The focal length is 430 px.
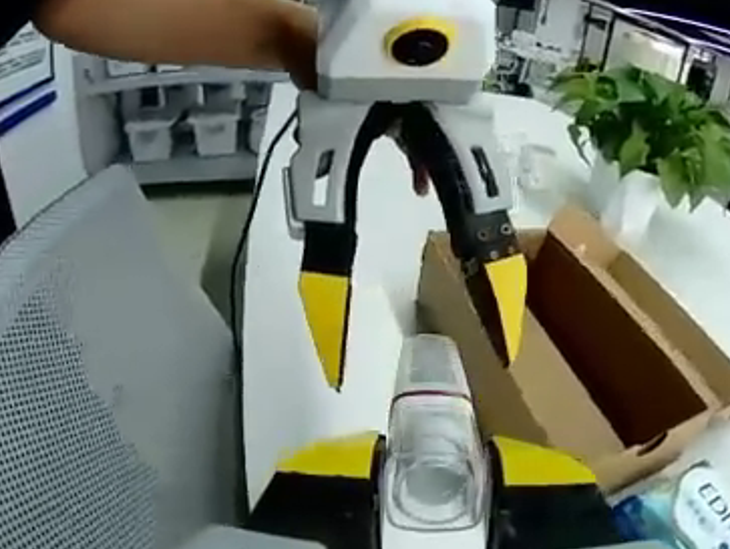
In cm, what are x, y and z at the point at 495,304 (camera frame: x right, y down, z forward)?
(5.9, 1.4, 18.6)

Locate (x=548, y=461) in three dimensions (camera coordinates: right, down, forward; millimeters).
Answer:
(42, 46, 89)

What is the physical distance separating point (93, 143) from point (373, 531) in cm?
256.6

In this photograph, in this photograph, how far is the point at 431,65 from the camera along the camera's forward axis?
156 millimetres

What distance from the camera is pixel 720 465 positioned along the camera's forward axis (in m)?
0.280

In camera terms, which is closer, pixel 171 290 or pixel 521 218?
pixel 171 290

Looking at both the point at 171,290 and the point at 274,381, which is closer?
the point at 171,290

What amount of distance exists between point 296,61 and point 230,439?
0.296 metres

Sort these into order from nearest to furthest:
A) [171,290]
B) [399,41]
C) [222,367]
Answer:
[399,41], [171,290], [222,367]

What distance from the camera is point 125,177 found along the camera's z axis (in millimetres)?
289

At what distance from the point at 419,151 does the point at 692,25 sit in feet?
21.228

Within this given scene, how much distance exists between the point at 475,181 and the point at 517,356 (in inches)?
11.13

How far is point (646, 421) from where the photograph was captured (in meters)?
0.305

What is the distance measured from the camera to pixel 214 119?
2.275 meters

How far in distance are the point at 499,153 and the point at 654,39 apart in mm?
6437

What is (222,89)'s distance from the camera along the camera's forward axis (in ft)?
8.928

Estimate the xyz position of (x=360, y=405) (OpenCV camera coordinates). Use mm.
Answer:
(-6, 115, 364)

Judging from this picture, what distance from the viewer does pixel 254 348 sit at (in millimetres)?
410

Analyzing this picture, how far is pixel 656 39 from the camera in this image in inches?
164.60

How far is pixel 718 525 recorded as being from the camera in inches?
7.02

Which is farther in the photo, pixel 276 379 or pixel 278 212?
pixel 278 212

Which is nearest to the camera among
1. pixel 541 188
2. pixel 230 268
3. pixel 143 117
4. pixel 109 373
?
pixel 109 373
